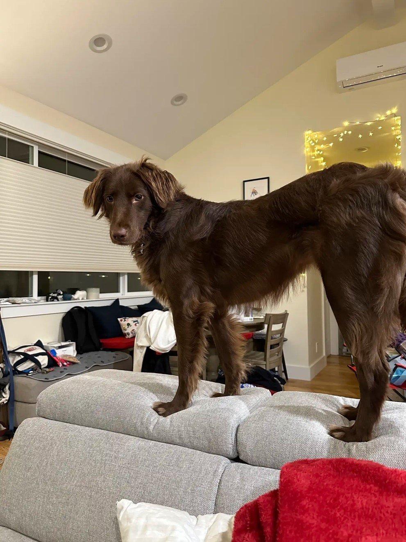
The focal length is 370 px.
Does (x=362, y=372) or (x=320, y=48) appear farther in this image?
(x=320, y=48)

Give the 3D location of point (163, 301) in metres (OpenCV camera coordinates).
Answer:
(-0.14, 0.10, 1.26)

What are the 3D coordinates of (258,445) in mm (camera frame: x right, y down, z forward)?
(132, 416, 890)

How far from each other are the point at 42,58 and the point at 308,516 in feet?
13.4

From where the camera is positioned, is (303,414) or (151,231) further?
(151,231)

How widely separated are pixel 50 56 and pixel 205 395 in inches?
140

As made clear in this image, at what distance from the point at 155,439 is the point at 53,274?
364cm

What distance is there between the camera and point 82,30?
11.0ft

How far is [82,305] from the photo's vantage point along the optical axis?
4484 mm

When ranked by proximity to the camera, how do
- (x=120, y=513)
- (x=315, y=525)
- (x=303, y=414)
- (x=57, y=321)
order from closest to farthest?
(x=315, y=525), (x=120, y=513), (x=303, y=414), (x=57, y=321)

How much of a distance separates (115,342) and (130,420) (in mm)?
3293

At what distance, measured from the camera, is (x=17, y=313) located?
3701 mm

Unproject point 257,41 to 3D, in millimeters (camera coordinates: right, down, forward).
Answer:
(637, -2658, 4320)

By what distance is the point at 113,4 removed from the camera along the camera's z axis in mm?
3248

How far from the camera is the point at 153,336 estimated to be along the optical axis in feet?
11.5

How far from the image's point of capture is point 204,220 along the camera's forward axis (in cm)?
115

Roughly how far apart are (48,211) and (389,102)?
13.9 ft

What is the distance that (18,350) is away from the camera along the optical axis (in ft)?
11.3

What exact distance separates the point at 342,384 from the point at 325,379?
1.08 feet

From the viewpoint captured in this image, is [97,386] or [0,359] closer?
[97,386]

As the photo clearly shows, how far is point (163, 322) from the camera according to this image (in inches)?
139

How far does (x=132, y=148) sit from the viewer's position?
17.4 feet

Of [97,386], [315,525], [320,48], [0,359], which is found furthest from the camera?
[320,48]
